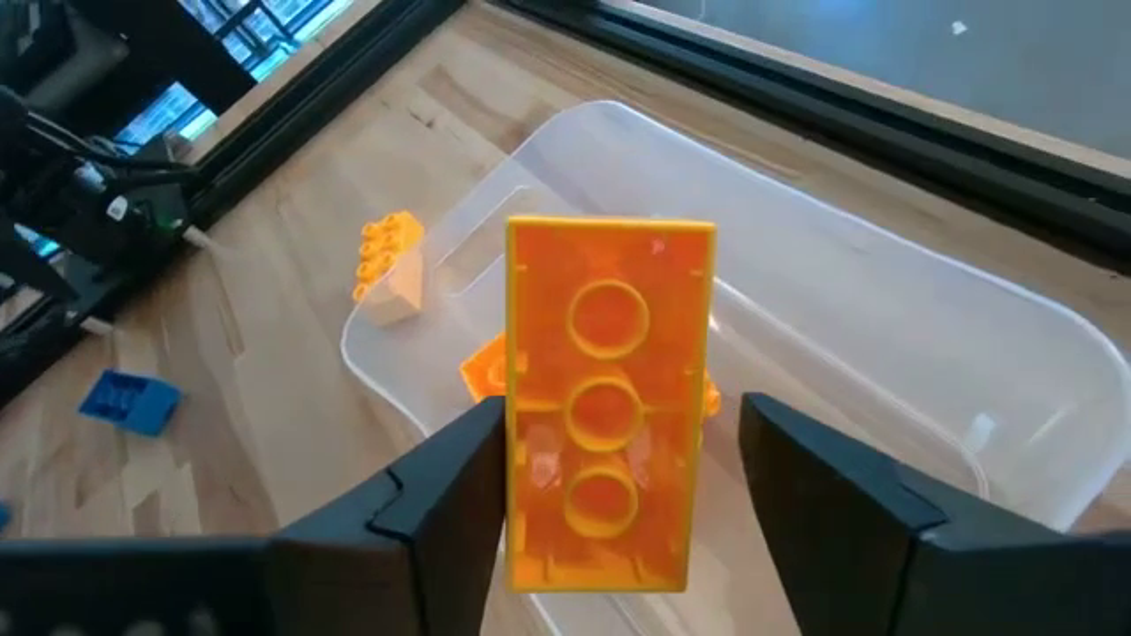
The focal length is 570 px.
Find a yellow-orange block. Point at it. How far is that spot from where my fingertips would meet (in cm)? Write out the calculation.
Where the fingertips would meet: pixel (628, 417), depth: about 10.9 cm
Yellow-orange block: pixel (610, 276), depth: about 9.0 cm
Ahead = object depth - fingertip depth = 9.0 - 10.9 = -1.9 cm
Right of the fingertips: about -0.5 cm
Down from the fingertips: about -2.5 cm
Straight-line distance = sqrt(ahead^2 + right^2 + down^2) = sqrt((-1.9)^2 + (-0.5)^2 + (-2.5)^2) = 3.2 cm
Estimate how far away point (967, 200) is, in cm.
22.7
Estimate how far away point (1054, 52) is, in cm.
23.9
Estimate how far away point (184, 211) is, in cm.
46.2
